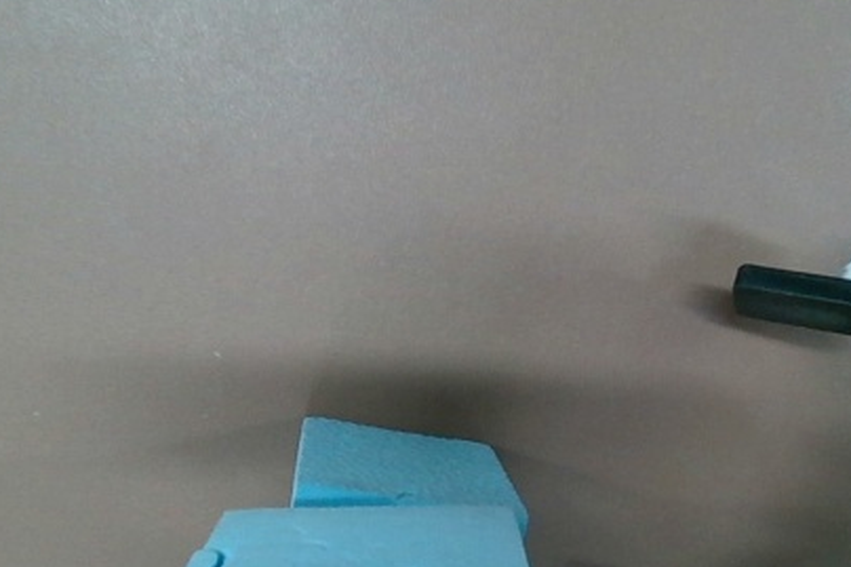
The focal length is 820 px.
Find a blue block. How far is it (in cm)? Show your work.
Position in the image: (352, 466)
Endpoints: (298, 461), (511, 485)
Size in pixels = √((511 − 298)² + (485 − 461)²) = 214 px
Physical size ≈ 5.9 cm
Depth = focal length × physical size ÷ size in pixels = 820 × 5.9 ÷ 214 = 22.6 cm
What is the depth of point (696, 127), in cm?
24.0
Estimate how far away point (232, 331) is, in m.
0.240
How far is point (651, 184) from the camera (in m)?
0.243
